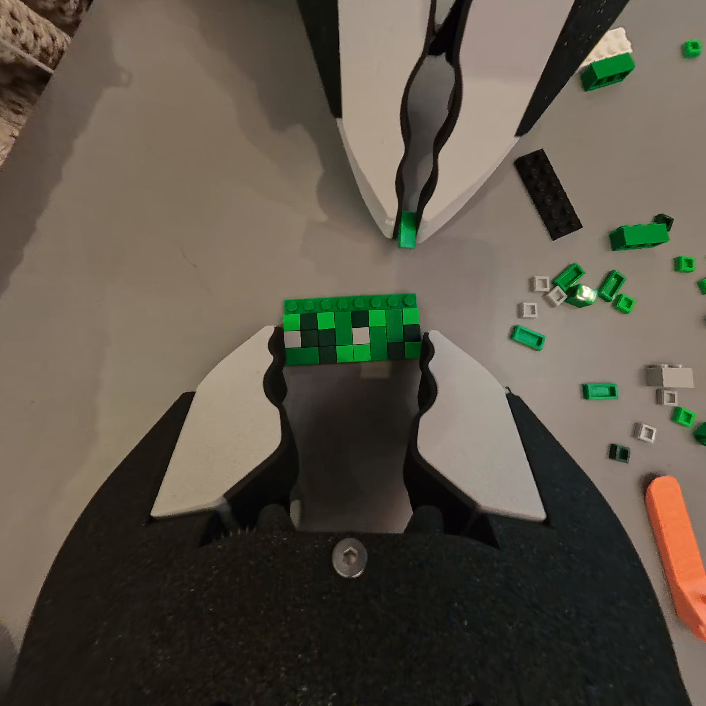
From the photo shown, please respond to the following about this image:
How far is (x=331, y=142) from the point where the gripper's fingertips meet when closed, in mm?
103

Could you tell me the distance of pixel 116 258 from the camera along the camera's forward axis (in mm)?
143

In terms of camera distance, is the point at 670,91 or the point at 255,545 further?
the point at 670,91

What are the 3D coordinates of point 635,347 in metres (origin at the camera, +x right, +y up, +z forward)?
(0.149, 0.003, 0.156)

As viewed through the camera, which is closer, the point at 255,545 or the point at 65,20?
the point at 255,545

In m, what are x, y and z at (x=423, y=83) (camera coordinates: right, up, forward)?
(0.039, 0.148, 0.163)

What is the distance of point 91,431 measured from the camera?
5.32 inches

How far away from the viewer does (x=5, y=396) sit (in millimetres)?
134

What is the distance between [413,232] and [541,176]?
0.279ft

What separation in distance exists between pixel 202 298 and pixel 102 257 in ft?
0.169

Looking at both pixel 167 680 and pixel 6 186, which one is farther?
pixel 6 186

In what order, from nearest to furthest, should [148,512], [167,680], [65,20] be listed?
[167,680]
[148,512]
[65,20]

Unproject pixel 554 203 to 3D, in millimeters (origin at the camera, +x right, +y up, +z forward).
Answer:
(107, 80, 157)

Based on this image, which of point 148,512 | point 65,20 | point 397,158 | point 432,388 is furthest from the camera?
point 65,20

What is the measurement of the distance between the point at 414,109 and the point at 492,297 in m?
0.111

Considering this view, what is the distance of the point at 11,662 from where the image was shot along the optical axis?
4.88 inches

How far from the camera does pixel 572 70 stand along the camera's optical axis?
0.087 m

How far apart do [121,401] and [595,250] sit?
0.826ft

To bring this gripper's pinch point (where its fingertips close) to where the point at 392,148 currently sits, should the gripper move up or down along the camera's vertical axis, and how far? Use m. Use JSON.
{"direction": "up", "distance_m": 0.067}

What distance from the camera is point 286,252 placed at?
14.9 cm

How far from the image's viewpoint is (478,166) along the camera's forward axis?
11.1 centimetres

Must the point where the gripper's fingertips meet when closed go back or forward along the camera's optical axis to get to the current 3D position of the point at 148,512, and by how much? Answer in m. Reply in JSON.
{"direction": "back", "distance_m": 0.084}

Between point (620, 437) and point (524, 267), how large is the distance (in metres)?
0.100

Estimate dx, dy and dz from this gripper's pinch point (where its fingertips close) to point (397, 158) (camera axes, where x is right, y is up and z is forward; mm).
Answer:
(17, 65, -30)

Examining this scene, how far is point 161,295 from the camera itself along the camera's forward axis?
0.143m

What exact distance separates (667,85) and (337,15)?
21.4 centimetres

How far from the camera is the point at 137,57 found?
0.154 m
